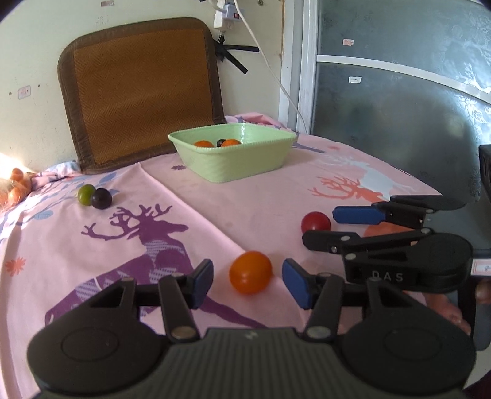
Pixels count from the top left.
### After mirroring the image left-to-right, is the green fruit near (x=86, y=191) on the right or left side?
(A) right (B) left
A

### Sorting items by how far they are from the camera, farthest first, does the dark purple fruit near (x=101, y=200) come after the orange fruit near (x=251, y=272)?
(A) yes (B) no
B

### If I exchange the positions of the orange fruit near (x=251, y=272) and the dark purple fruit near (x=101, y=200), which way does the orange fruit near (x=251, y=272) travel in this photo, right or left?
(A) right (B) left
B

### If the photo were rotated 90 degrees clockwise, would the dark purple fruit near (x=101, y=200) appear below or above the orange fruit near (x=251, y=272)?
(A) above (B) below
A

